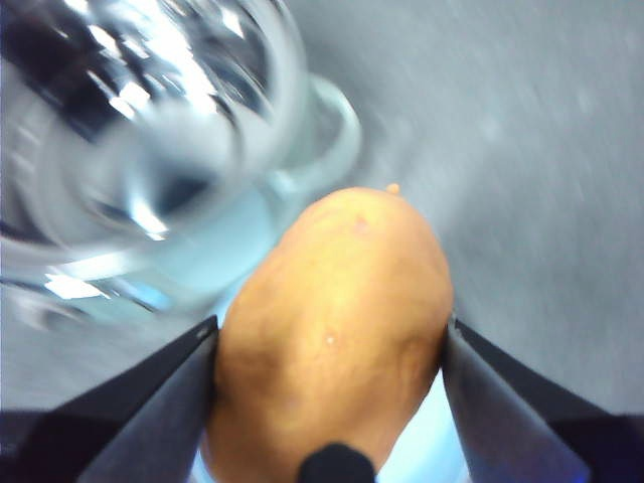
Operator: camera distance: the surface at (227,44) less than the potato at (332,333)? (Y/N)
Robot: N.
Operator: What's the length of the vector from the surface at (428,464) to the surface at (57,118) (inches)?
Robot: About 14.6 inches.
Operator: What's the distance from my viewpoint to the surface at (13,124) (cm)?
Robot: 31.9 centimetres.
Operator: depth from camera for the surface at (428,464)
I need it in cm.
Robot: That's 31.4 centimetres.
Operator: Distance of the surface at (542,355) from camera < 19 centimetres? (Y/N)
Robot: N.
